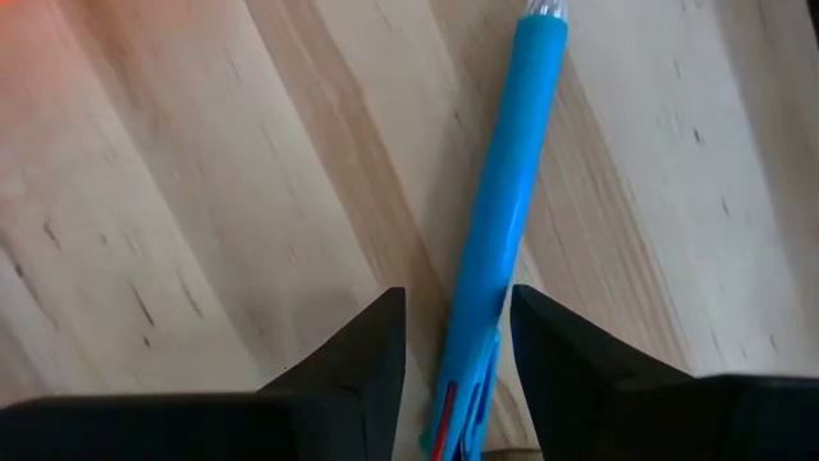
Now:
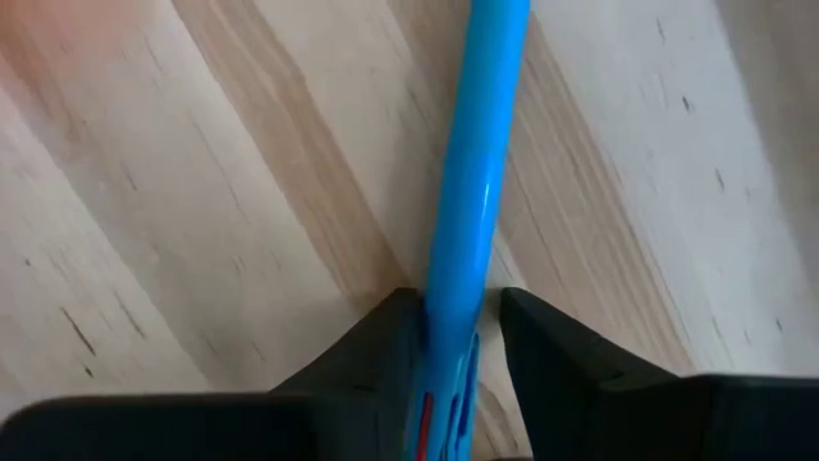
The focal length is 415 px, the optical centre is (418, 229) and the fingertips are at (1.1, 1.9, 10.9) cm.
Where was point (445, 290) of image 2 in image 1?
[470, 289]
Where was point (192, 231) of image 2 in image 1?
[252, 222]
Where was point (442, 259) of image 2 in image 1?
[475, 260]
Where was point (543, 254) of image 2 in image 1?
[562, 262]
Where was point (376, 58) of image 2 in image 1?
[428, 81]
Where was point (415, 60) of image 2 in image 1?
[461, 86]
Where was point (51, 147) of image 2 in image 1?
[135, 137]
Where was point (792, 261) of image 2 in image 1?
[785, 283]
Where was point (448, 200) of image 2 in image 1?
[484, 209]
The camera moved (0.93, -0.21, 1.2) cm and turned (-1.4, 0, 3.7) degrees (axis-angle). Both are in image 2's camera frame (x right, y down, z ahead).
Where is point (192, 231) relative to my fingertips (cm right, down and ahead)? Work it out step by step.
In image 1: (252, 222)
Lens distortion: small
Corrected for the turn = (252, 222) rotated by (1.4, 0, -3.7) degrees = (252, 223)
Disparity in x = 252 - 192 = 60 px
Pixels from centre = 252 - 418 = -166 px
Depth = (focal length * move right - pixels from centre * move ahead) / disparity = (415 * 0.93 - (-166) * 1.2) / 60 = (385.95 - (-199.2)) / 60 = 585.15 / 60 = 9.8 cm
Right of the camera = (x - centre x) * depth / focal length = (192 - 418) * 9.8 / 415 = -5.3 cm
Down from the camera = (y - centre y) * depth / focal length = (231 - 229) * 9.8 / 415 = 0.0 cm
From the fingertips = (right, down, depth) - fingertips = (-5.3, 0.0, 9.8) - (1.1, 1.9, 10.9) = (-6.4, -1.9, -1.1) cm
If I closed now, would that point be between the fingertips? no
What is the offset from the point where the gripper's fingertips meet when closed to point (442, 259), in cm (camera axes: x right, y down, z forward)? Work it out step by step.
In image 1: (475, 260)
Lens distortion: small
Corrected for the turn = (475, 260) rotated by (1.4, 0, -3.7) degrees = (476, 246)
Disparity in x = 476 - 442 = 34 px
Pixels from centre = 476 - 418 = 58 px
Depth = (focal length * move right - pixels from centre * move ahead) / disparity = (415 * 0.93 - 58 * 1.2) / 34 = (385.95 - 69.6) / 34 = 316.35 / 34 = 9.3 cm
Right of the camera = (x - centre x) * depth / focal length = (442 - 418) * 9.3 / 415 = 0.5 cm
Down from the camera = (y - centre y) * depth / focal length = (259 - 229) * 9.3 / 415 = 0.7 cm
From the fingertips = (right, down, depth) - fingertips = (0.5, 0.7, 9.3) - (1.1, 1.9, 10.9) = (-0.6, -1.2, -1.6) cm
If I closed now, would that point be between the fingertips? maybe
